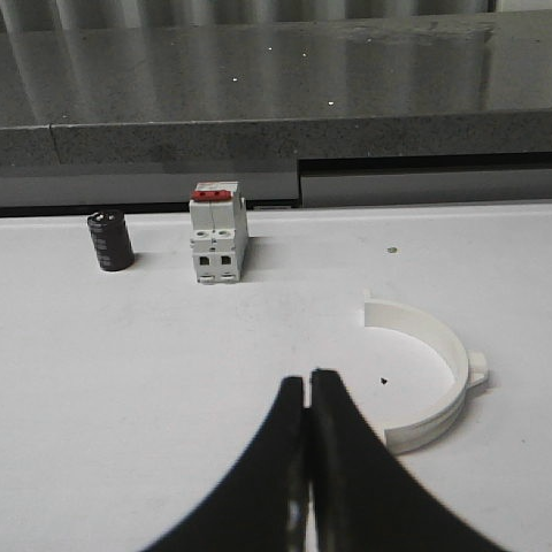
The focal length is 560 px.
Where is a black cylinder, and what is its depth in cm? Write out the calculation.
Location: (108, 230)
Edges: (103, 211), (118, 269)
Span in the image = sqrt((118 - 103)**2 + (269 - 211)**2) = 60 px
Physical span ~ 5.1 cm
Depth = focal length * physical span / span in the image = 560 * 5.1 / 60 = 47.6 cm
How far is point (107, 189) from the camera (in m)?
0.579
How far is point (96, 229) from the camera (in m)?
0.474
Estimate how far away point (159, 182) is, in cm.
57.6
